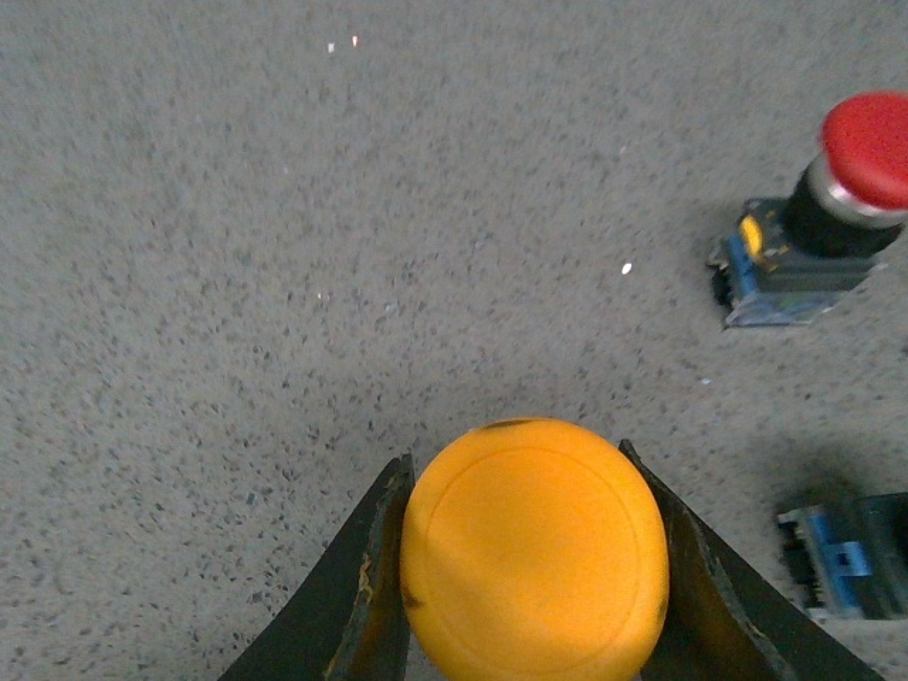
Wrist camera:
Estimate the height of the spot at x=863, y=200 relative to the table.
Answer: About 6.6 cm.
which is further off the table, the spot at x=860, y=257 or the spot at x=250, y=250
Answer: The spot at x=860, y=257.
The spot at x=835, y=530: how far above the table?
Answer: About 2.4 cm.
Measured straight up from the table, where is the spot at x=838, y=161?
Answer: About 7.1 cm.
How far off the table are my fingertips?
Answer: About 7.6 cm.
